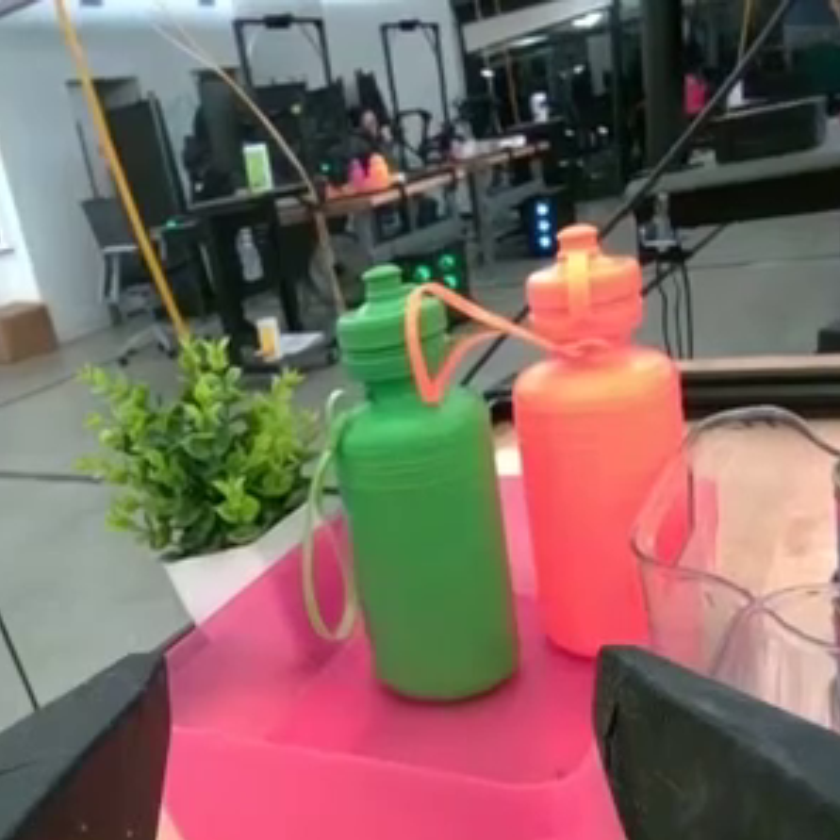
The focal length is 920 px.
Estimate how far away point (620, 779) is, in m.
0.099
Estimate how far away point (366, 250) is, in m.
4.680
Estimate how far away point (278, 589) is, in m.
0.455
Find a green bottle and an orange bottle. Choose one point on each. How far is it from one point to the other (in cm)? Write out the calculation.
Green bottle: pixel (414, 448), depth ≈ 38.3 cm
Orange bottle: pixel (598, 397), depth ≈ 38.5 cm
Difference in the image plane ≈ 8.1 cm
Depth difference = 38.5 - 38.3 = 0.2 cm
Straight-line distance = √(difference in the image plane² + depth difference²) = √(8.1² + 0.2²) = 8.1 cm
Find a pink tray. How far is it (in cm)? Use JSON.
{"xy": [403, 801], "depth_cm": 29.4}
